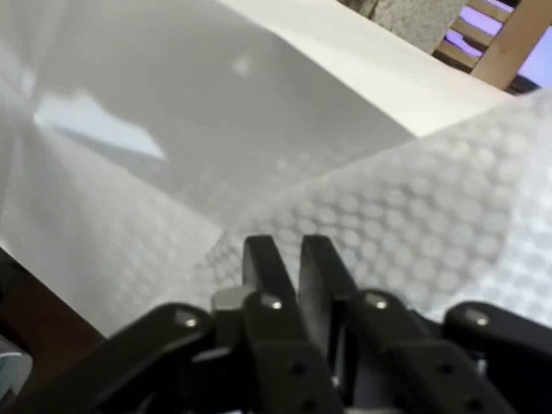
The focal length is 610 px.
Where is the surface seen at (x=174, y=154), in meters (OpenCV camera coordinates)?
(-0.035, -0.018, 0.207)

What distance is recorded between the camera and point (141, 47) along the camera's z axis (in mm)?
199

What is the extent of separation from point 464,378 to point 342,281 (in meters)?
0.048

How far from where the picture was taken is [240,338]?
12.3 cm

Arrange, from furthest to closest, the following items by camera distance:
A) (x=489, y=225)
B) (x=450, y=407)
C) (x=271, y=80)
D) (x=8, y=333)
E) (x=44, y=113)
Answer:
(x=8, y=333) → (x=44, y=113) → (x=271, y=80) → (x=489, y=225) → (x=450, y=407)

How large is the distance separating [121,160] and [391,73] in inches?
3.78

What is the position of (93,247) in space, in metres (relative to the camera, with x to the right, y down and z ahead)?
(-0.071, 0.016, 0.229)

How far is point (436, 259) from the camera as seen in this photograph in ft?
0.535

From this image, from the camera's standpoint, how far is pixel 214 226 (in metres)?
0.209

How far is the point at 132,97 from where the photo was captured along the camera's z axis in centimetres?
20.6

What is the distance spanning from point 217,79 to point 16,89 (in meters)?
0.088

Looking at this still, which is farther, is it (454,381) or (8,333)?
(8,333)

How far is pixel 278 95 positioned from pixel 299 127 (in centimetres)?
1.2

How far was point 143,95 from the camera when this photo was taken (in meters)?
0.204

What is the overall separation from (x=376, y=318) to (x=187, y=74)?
0.107 meters

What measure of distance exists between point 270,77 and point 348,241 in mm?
55

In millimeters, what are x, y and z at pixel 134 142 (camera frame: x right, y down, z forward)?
(-50, -23, 211)

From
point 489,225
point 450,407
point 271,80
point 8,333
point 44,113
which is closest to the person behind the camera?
point 450,407

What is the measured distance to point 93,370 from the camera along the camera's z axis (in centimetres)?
10.0

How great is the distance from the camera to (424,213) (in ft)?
0.533

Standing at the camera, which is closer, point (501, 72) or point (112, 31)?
point (112, 31)

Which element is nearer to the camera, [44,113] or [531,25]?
[44,113]

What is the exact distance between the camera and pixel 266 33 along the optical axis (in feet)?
0.595
